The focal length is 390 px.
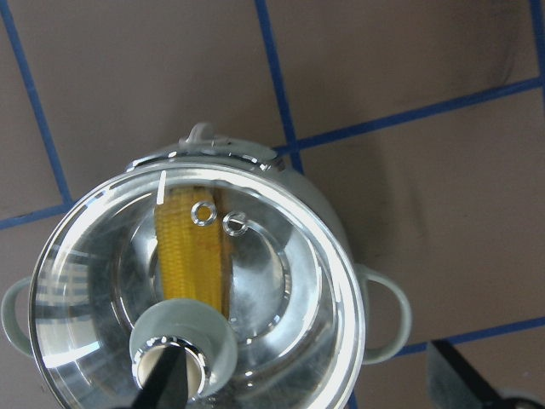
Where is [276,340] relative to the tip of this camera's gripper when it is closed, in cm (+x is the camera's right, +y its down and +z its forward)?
(-1.2, 6.6, 19.8)

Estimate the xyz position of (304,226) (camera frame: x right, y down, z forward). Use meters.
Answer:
(0.019, 0.017, 0.272)

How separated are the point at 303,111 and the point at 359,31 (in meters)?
0.089

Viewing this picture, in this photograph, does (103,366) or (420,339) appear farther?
(420,339)

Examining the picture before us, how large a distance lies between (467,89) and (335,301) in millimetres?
239

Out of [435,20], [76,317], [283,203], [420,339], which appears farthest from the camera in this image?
[420,339]

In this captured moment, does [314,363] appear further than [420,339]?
No

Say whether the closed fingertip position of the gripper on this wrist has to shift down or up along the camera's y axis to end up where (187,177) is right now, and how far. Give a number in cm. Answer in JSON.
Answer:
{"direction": "up", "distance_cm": 7.7}

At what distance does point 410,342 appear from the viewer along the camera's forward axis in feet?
1.372

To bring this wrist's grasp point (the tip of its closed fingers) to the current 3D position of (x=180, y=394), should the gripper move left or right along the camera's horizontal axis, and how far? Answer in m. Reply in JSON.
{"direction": "left", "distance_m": 0.044}

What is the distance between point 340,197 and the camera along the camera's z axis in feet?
1.290

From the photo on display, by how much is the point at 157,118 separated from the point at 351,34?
20.2 cm

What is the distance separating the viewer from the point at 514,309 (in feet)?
1.329

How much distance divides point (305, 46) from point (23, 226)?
345 millimetres

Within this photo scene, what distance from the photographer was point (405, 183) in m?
0.387

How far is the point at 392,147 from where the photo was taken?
38.2 cm

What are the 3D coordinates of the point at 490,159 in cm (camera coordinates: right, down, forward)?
(20.5, -4.1, 38.0)

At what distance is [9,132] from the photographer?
0.398 meters

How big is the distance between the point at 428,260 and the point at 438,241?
0.022 m

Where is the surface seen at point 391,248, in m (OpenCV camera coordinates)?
(0.115, 0.047, 0.400)

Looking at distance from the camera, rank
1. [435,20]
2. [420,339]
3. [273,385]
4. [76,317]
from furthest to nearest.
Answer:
[420,339] > [435,20] > [273,385] > [76,317]

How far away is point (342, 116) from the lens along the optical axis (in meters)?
0.379

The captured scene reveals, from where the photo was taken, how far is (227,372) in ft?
0.784

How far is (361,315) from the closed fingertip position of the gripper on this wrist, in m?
0.118

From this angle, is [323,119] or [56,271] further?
[323,119]

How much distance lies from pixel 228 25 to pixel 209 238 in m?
0.202

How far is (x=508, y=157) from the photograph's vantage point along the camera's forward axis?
1.241 ft
